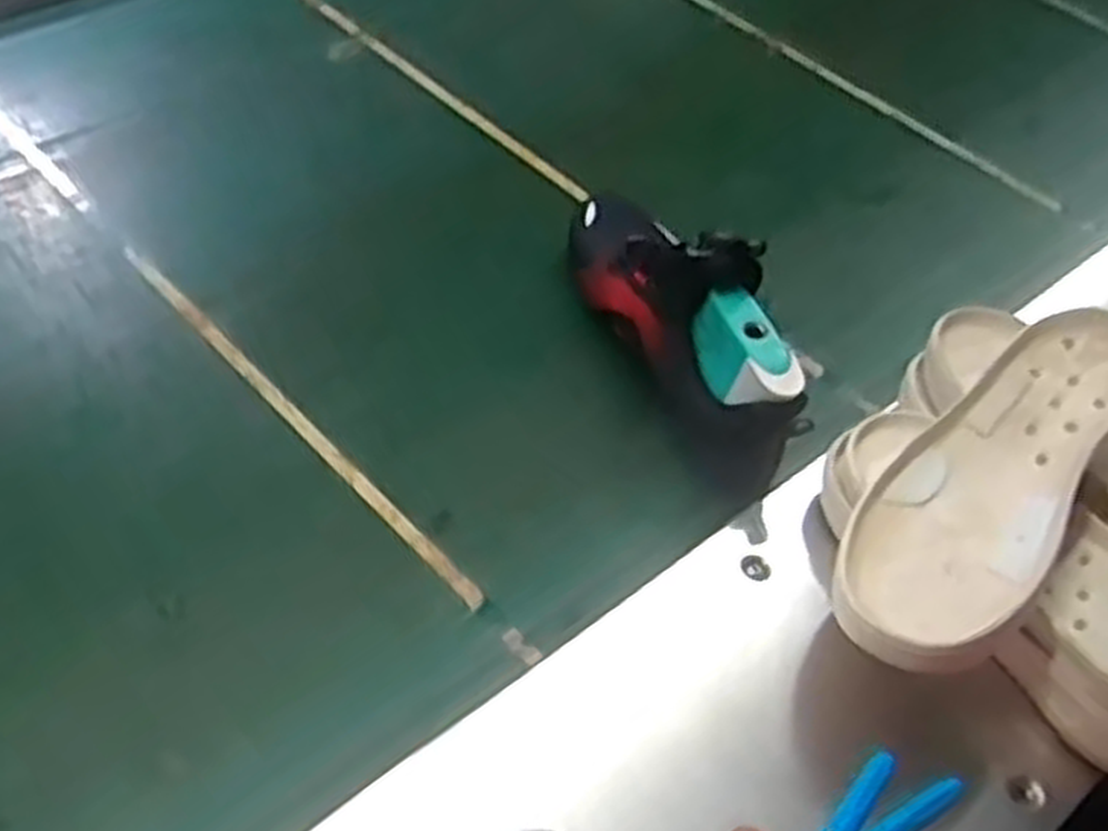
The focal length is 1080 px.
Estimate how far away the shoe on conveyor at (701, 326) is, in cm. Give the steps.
Opposite edges: (580, 203), (772, 477)
Real size ≈ 21.8 cm
Apparent size = √((772 - 580)² + (477 - 203)²) = 335 px
Depth = focal length · real size / apparent size = 1080 · 21.8 / 335 = 70.3 cm
